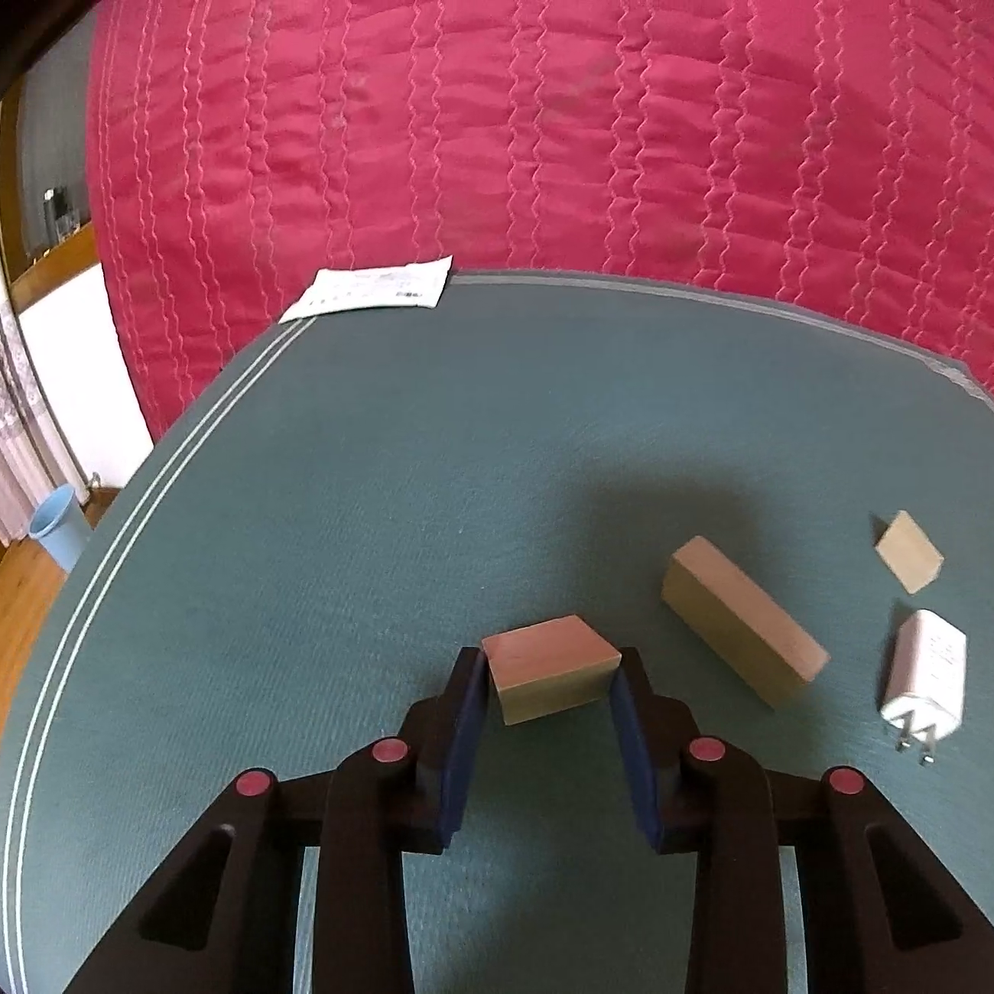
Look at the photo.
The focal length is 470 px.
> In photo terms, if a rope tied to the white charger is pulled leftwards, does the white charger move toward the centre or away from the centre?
toward the centre
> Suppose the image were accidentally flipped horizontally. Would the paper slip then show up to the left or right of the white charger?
right
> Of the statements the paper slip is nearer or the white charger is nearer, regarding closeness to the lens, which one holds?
the white charger is nearer
